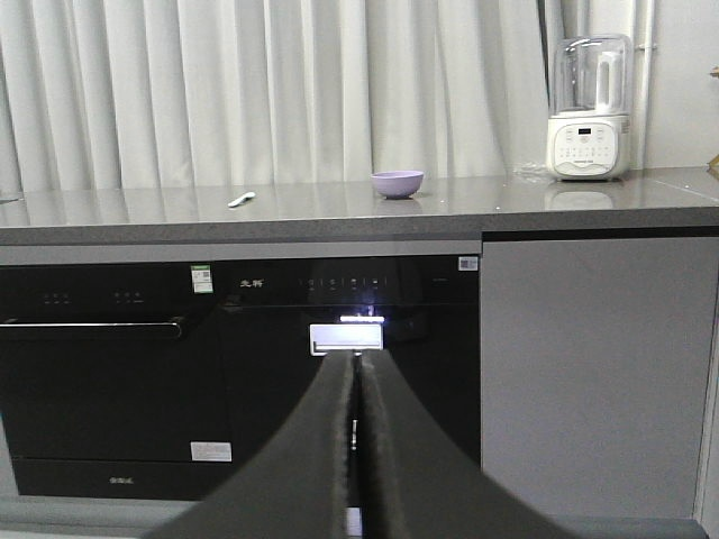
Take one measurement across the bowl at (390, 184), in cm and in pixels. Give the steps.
Real size ≈ 11.2 cm
Endpoints: (373, 184), (419, 184)
Apparent size = 419 − 373 = 46 px
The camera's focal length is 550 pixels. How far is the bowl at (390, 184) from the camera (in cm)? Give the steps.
Depth = focal length × real size / apparent size = 550 × 11.2 / 46 = 133.9 cm
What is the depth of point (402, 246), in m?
1.17
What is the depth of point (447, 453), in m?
0.08
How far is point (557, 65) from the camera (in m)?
1.61
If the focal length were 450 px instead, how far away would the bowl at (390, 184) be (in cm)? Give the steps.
Depth = focal length × real size / apparent size = 450 × 11.2 / 46 = 109.6 cm
